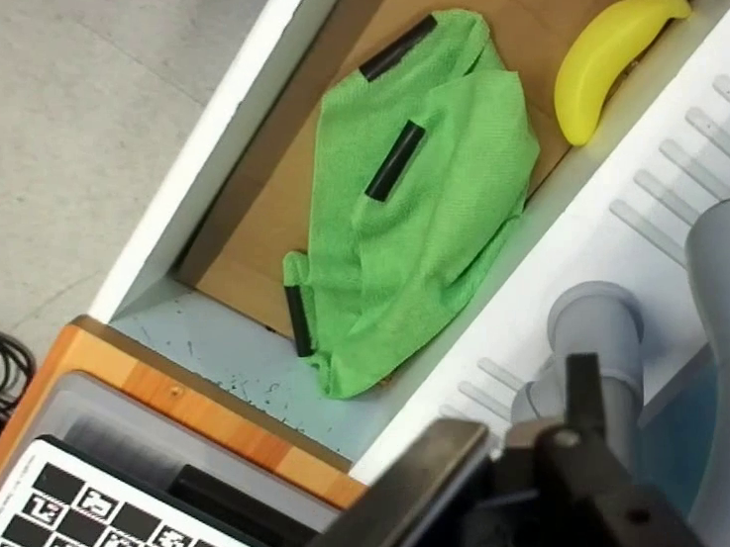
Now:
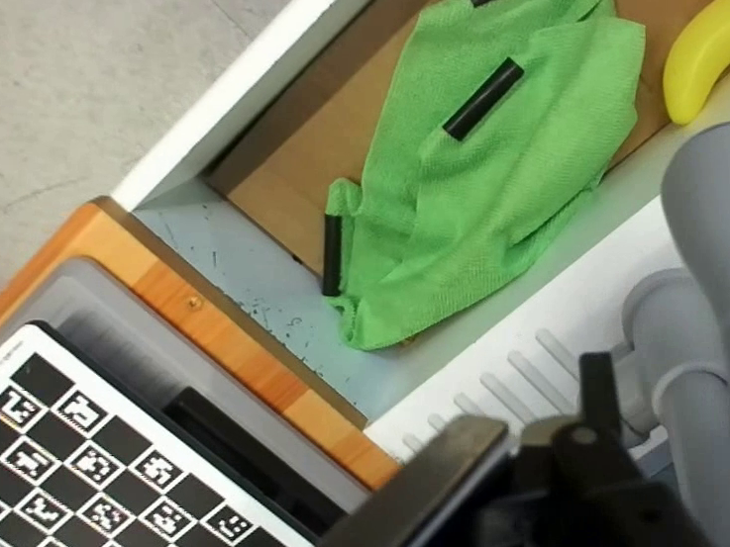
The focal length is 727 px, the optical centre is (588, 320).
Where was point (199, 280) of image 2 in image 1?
[178, 370]
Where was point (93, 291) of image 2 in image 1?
[88, 398]
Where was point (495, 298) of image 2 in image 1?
[443, 334]
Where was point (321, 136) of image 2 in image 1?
[265, 218]
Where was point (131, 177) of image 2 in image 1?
[104, 290]
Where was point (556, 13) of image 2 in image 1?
[445, 70]
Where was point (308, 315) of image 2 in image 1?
[286, 378]
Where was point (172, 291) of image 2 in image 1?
[156, 385]
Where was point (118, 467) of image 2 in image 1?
[138, 544]
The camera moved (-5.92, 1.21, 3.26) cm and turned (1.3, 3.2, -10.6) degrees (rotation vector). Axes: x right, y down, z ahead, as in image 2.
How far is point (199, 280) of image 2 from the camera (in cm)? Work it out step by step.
Match in image 1: (178, 370)
Lens distortion: small
Corrected for the turn = (178, 370) rotated by (-1.3, -3.2, 10.6) degrees = (119, 306)
Parallax in x = 119 − 199 = -80 px
Pixels from centre = 119 − 588 = -469 px
Depth = (focal length × move right − pixels from centre × move ahead) ÷ parallax = (727 × (-5.92) − (-469) × 3.26) ÷ (-80) = (-4303.84 − (-1528.94)) ÷ (-80) = -2774.9 ÷ (-80) = 34.7 cm
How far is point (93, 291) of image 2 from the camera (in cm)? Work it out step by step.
Match in image 1: (88, 398)
Lens distortion: small
Corrected for the turn = (88, 398) rotated by (-1.3, -3.2, 10.6) degrees = (17, 317)
Parallax in x = 17 − 93 = -76 px
Pixels from centre = 17 − 588 = -571 px
Depth = (focal length × move right − pixels from centre × move ahead) ÷ parallax = (727 × (-5.92) − (-571) × 3.26) ÷ (-76) = (-4303.84 − (-1861.46)) ÷ (-76) = -2442.38 ÷ (-76) = 32.1 cm
